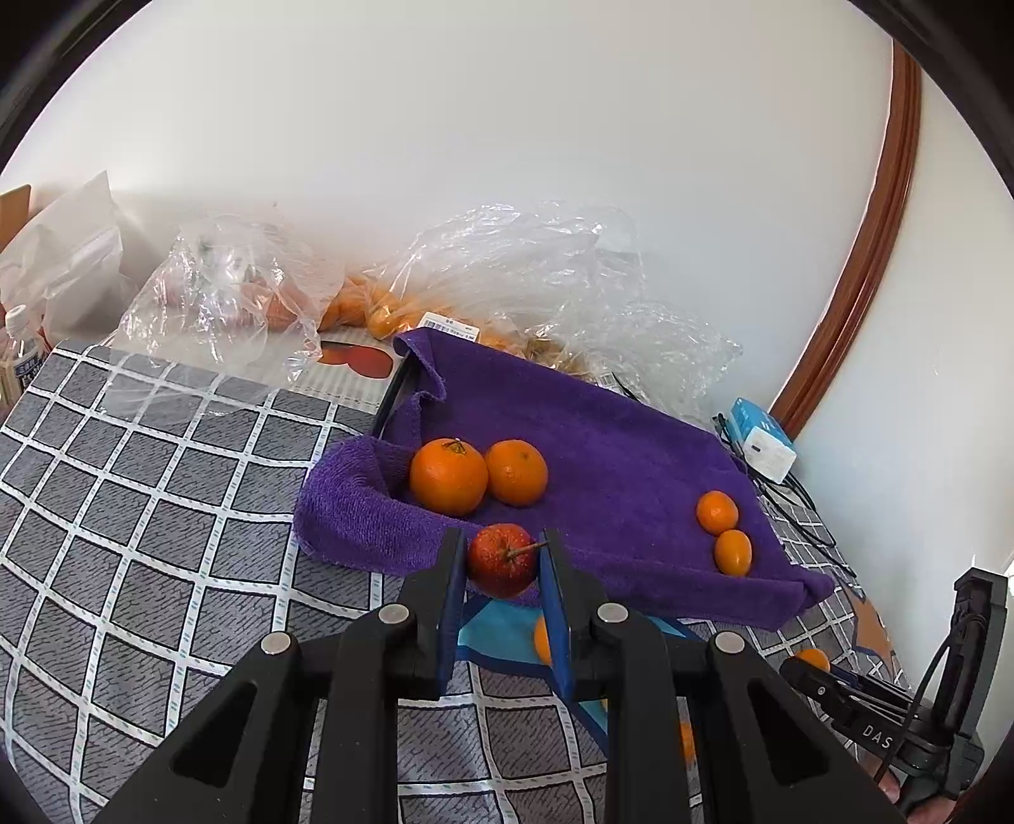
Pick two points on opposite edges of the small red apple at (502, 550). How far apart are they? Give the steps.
True size ≈ 2.3 cm
Edge pixels: (498, 598), (505, 523)
Apparent size = √((505 - 498)² + (598 - 523)²) = 75 px
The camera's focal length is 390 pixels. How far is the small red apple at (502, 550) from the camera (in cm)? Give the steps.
Distance from the camera = focal length · true size / apparent size = 390 · 2.3 / 75 = 12.0 cm
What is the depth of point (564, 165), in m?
0.365
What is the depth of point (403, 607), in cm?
7.6
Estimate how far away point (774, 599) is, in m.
0.216
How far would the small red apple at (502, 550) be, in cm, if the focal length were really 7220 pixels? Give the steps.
Distance from the camera = focal length · true size / apparent size = 7220 · 2.3 / 75 = 221.4 cm
